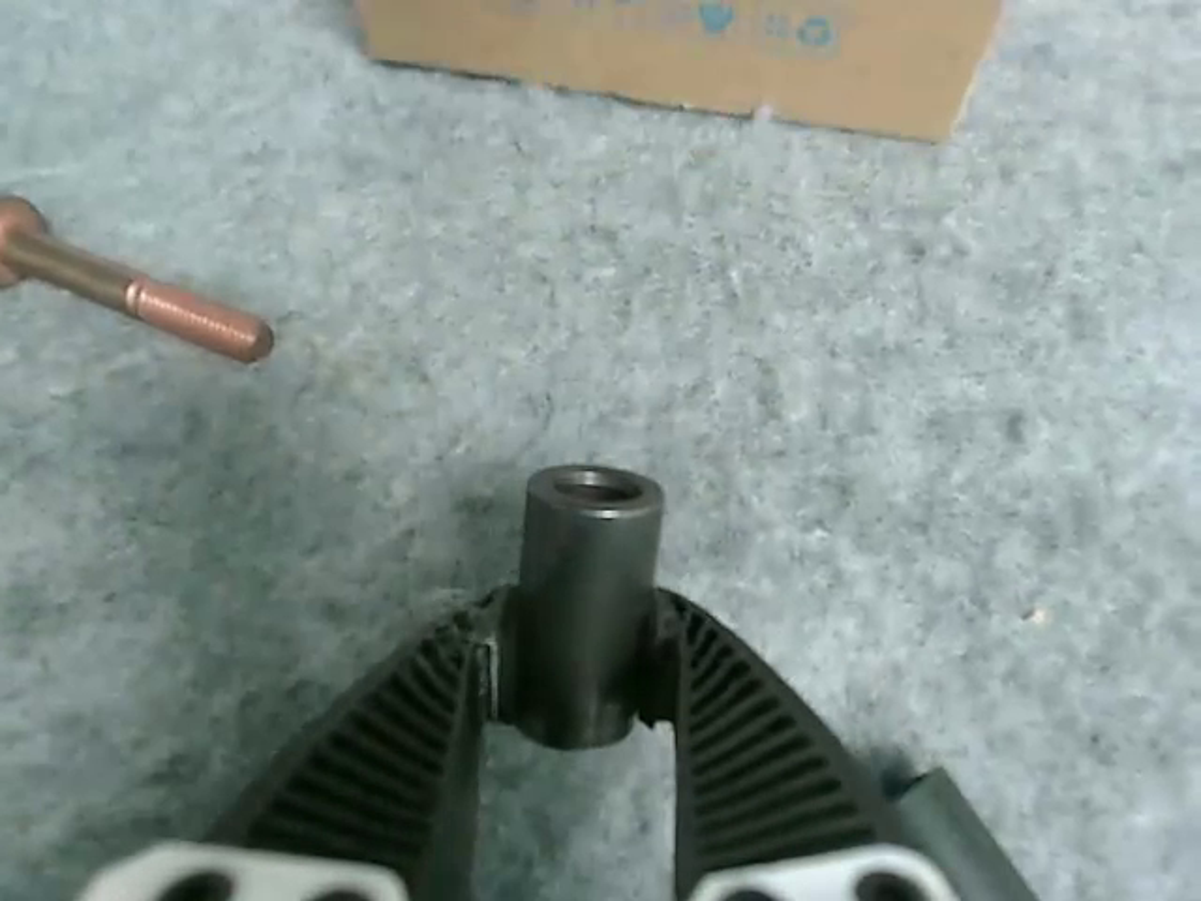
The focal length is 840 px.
The width across the dark sleeve works out to 1.8 centimetres.
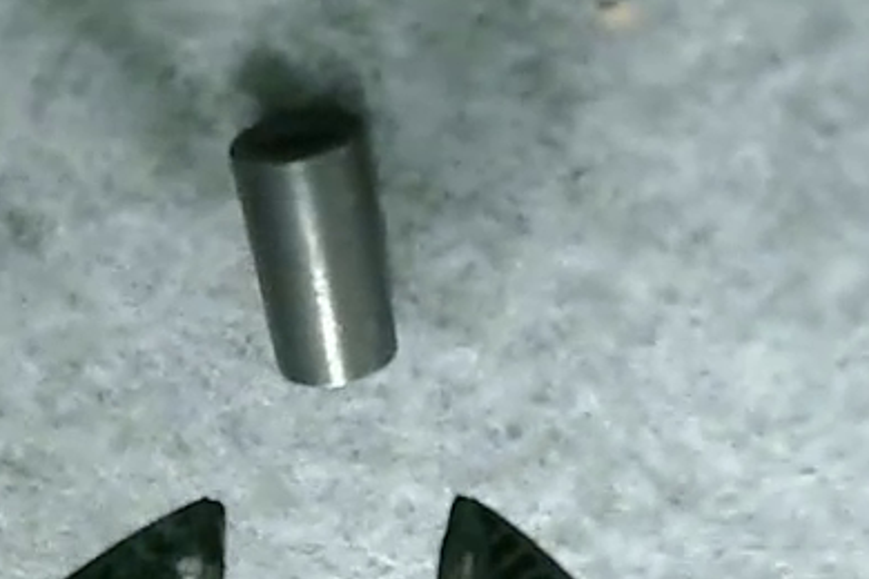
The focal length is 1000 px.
The width across the short dark sleeve works out to 1.8 centimetres.
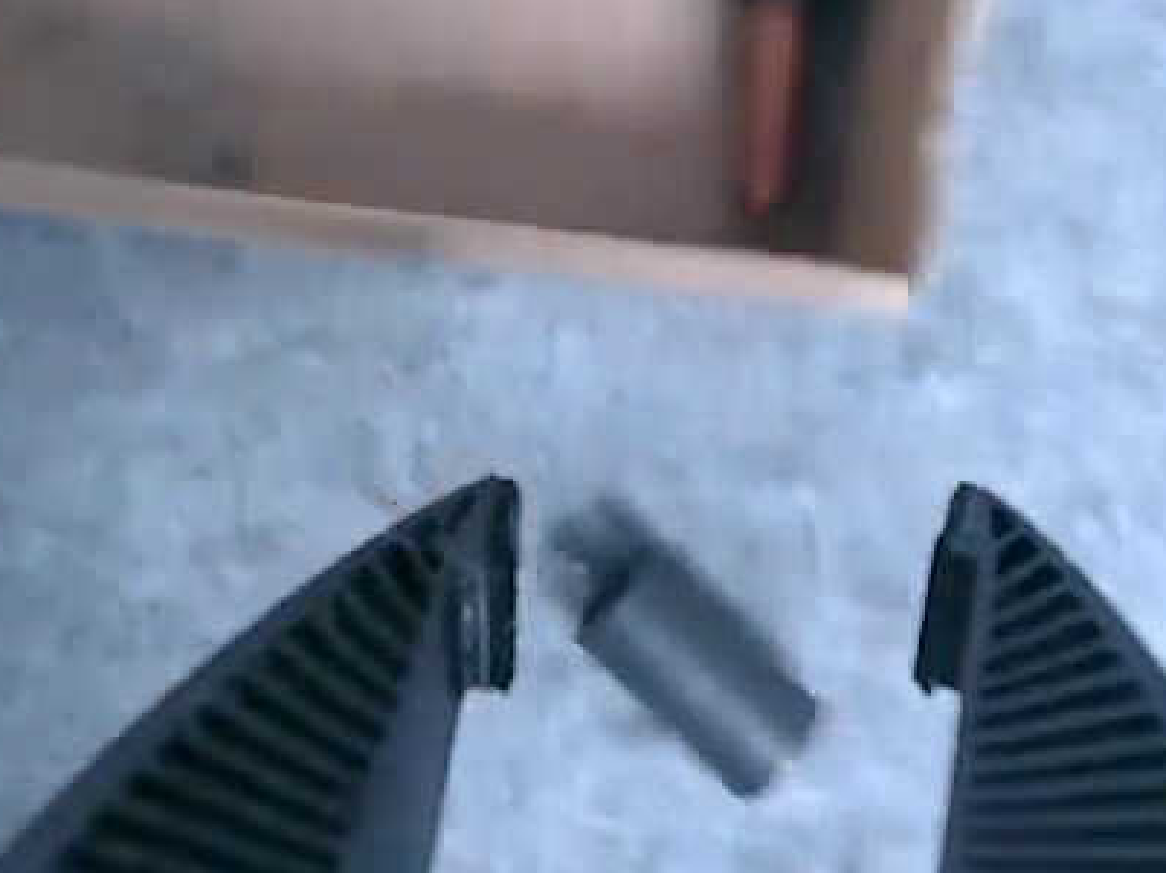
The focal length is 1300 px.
The width across the loose sleeve works out to 1.9 centimetres.
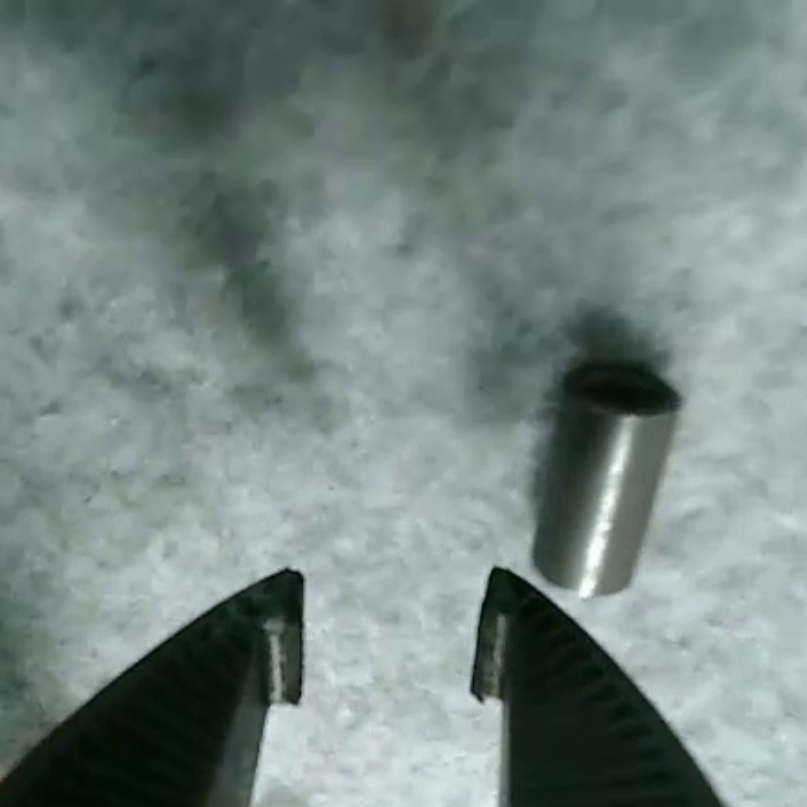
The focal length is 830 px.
The width across the short metal sleeve works out to 1.9 centimetres.
